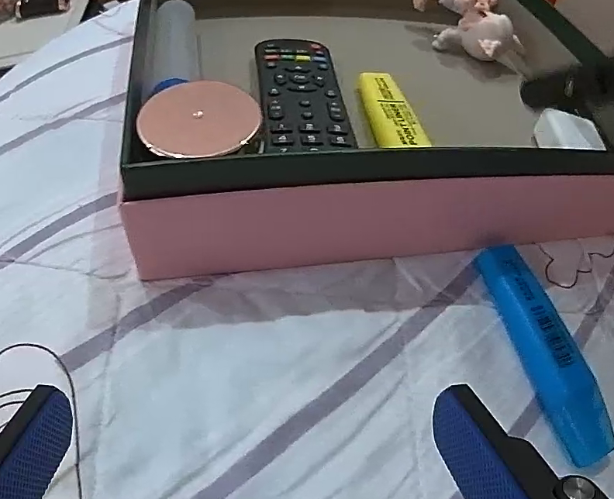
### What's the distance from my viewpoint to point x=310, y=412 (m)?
0.15 meters.

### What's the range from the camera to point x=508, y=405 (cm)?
16 centimeters.

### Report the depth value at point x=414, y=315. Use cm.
18 centimeters.

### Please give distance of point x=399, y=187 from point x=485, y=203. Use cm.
4 centimeters.

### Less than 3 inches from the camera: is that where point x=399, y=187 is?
No.

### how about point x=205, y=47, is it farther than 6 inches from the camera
Yes.

